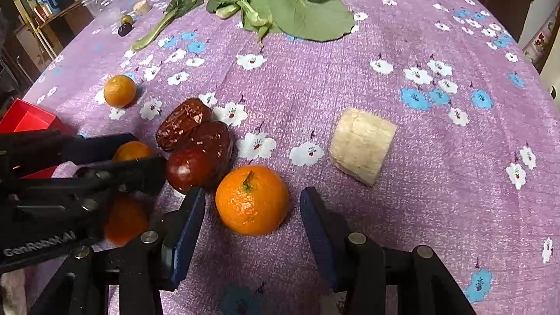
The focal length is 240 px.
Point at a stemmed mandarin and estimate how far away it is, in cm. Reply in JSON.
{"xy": [251, 199], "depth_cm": 10.5}
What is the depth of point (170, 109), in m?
0.191
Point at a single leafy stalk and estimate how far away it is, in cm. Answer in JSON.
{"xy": [165, 20], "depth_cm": 30.6}
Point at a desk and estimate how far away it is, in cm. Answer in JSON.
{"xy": [429, 133], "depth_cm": 13.2}
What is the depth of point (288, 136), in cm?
15.5
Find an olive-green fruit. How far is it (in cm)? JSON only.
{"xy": [127, 19], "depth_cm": 34.7}
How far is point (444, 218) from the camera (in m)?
0.098
